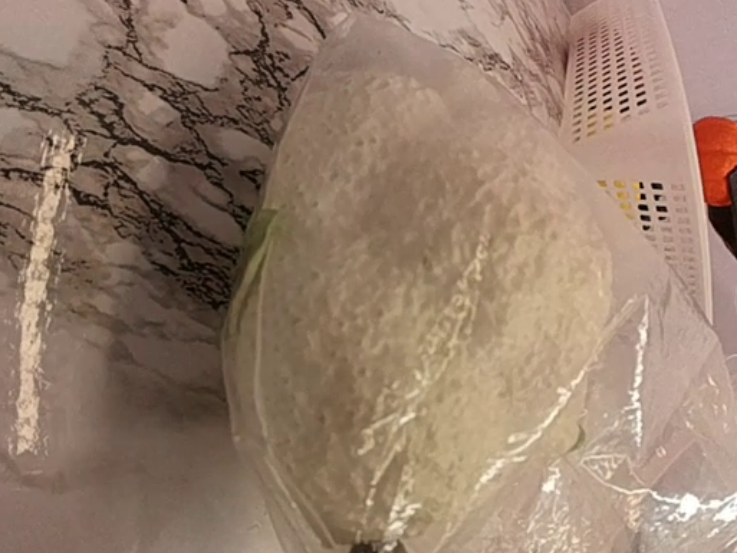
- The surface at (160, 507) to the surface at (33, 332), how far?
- 0.049 m.
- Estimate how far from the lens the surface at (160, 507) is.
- 0.096 m.
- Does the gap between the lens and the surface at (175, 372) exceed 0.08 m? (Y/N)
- Y.
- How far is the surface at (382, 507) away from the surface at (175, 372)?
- 0.060 m.
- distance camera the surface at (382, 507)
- 0.070 m.
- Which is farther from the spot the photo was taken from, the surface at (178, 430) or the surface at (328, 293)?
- The surface at (178, 430).
